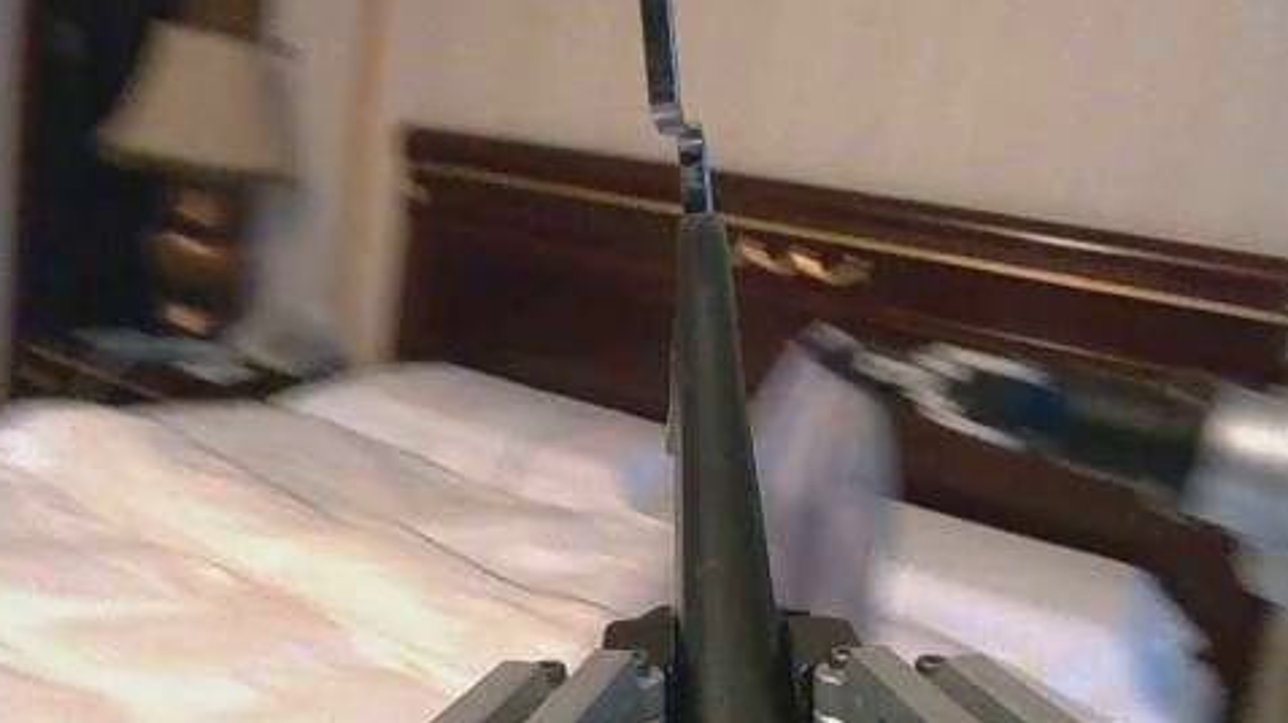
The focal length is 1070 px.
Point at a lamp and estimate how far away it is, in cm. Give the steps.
Location: (201, 114)
Edge pixels: (150, 263), (240, 37)
Size in pixels = √((240 - 150)² + (263 - 37)²) = 243 px
True size ≈ 58.8 cm
Depth = focal length × true size / size in pixels = 1070 × 58.8 / 243 = 258.9 cm
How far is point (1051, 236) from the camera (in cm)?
178.3
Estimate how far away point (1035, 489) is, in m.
1.85
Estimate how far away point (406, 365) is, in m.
2.53
